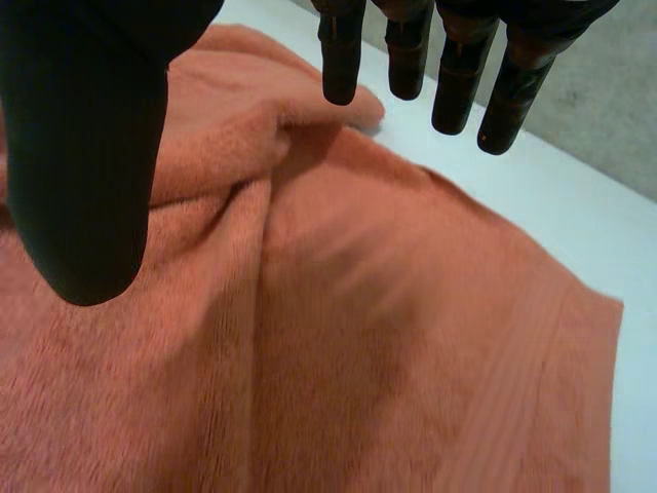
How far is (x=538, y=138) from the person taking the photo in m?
0.65

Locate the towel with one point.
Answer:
[411,349]

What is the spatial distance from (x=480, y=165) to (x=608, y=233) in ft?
0.60

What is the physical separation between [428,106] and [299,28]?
0.28m

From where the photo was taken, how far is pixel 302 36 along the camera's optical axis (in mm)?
666

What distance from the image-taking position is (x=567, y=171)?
0.60m

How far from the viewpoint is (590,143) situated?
624 mm

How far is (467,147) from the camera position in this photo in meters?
0.55

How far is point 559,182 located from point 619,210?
0.09 metres

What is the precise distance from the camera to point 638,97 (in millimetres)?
571

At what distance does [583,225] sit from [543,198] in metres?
0.06

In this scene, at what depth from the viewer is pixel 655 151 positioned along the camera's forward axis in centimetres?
58.3

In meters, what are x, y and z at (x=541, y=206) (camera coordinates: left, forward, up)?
(-0.276, 0.512, 0.046)

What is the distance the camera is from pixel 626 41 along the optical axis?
0.56 meters

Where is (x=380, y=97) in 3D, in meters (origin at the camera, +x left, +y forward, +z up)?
(-0.079, 0.577, 0.209)
